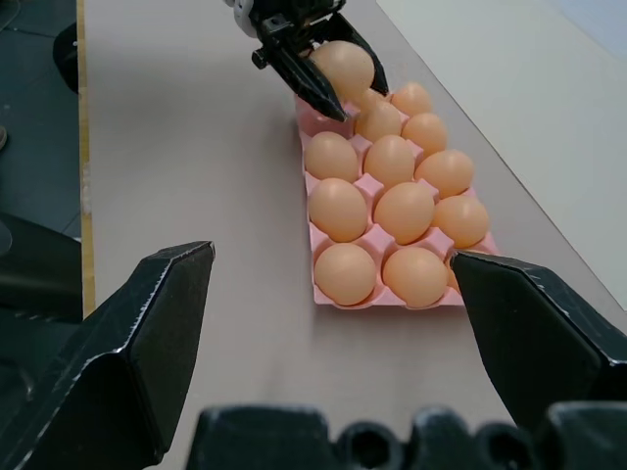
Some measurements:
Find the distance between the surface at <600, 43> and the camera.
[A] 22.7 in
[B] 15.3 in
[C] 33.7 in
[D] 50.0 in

A

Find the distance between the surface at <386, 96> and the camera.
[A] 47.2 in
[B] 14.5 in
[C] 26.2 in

B

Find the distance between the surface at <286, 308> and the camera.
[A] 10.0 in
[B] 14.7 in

A

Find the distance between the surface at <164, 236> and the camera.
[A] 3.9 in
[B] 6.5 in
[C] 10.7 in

C

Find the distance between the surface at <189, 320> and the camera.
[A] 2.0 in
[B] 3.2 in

B

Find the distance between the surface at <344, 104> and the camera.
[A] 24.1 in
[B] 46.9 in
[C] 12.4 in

C

